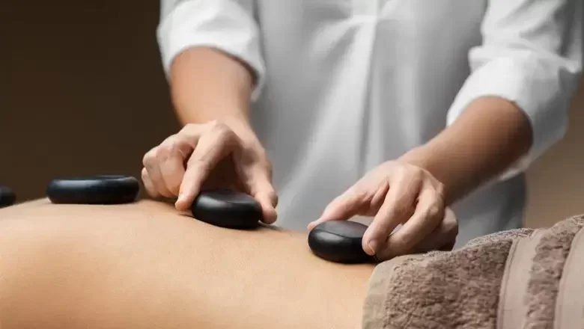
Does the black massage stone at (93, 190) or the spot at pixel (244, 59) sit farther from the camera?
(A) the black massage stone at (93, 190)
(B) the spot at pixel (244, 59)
B
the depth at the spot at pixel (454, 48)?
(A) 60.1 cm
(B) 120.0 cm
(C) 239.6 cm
B
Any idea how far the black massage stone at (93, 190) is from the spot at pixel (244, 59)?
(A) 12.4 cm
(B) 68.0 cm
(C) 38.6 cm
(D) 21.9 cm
C
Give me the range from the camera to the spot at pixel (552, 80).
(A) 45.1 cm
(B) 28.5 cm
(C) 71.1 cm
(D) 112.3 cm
D
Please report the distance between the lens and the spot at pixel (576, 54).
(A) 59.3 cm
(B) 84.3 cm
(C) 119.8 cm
C
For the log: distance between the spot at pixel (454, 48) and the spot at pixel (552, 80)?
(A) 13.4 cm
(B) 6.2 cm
A
